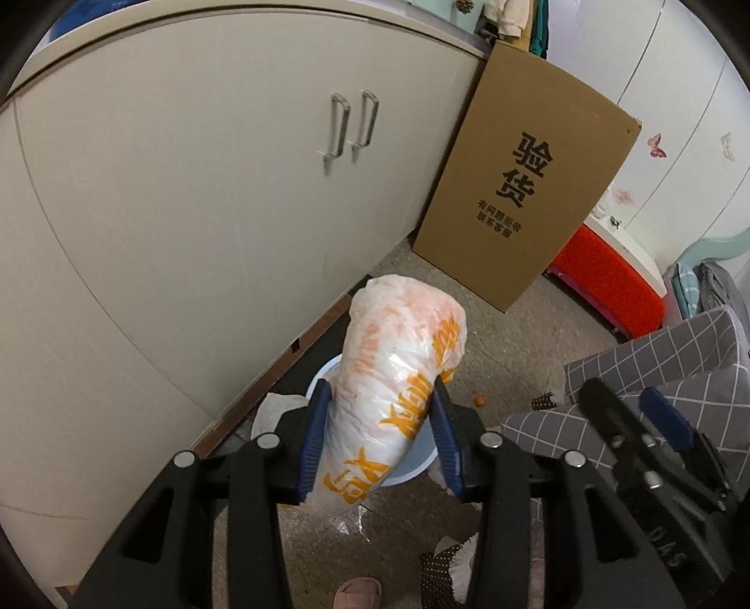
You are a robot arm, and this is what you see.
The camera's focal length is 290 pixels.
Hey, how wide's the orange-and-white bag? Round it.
4 cm.
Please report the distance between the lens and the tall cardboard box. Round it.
58 cm.
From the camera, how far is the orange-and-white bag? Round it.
11 cm.
